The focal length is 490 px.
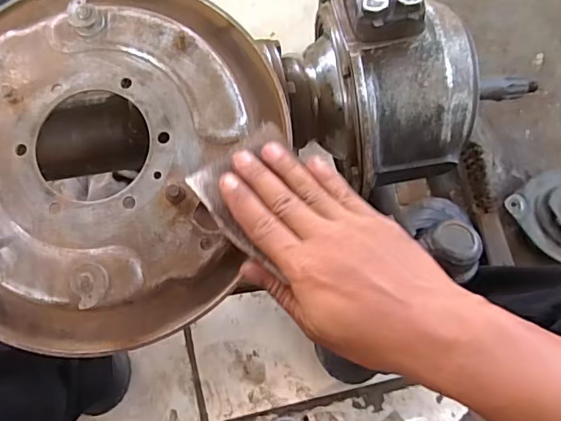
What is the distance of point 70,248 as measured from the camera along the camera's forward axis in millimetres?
348

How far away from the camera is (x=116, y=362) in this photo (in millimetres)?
625

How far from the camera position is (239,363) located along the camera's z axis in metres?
0.700

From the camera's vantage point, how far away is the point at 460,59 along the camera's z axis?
15.73 inches

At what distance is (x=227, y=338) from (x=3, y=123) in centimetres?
44.8

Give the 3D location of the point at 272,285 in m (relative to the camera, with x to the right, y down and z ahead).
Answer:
(-0.007, 0.047, 0.319)

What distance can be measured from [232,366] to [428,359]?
0.463 m

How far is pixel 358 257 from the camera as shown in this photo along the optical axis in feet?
0.979

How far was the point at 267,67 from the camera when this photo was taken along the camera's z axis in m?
0.388

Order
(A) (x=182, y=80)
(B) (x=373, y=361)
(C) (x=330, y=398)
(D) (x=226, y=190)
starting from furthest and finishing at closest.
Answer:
(C) (x=330, y=398)
(A) (x=182, y=80)
(D) (x=226, y=190)
(B) (x=373, y=361)

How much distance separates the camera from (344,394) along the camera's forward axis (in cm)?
71.0

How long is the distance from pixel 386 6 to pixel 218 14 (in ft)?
0.441

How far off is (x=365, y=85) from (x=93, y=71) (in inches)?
8.57

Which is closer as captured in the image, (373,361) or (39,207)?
(373,361)

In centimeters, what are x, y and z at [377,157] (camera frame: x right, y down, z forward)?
(7.8, -4.6, 41.9)

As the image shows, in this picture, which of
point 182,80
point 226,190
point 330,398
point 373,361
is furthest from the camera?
point 330,398

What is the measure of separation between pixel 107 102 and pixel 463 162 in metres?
0.519

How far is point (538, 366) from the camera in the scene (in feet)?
0.895

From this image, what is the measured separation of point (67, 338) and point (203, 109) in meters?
0.200

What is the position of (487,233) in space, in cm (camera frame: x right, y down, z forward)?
(27.5, 2.6, 72.2)

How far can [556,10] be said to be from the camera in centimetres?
83.9

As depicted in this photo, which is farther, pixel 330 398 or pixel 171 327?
pixel 330 398

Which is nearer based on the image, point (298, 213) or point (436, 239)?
point (298, 213)
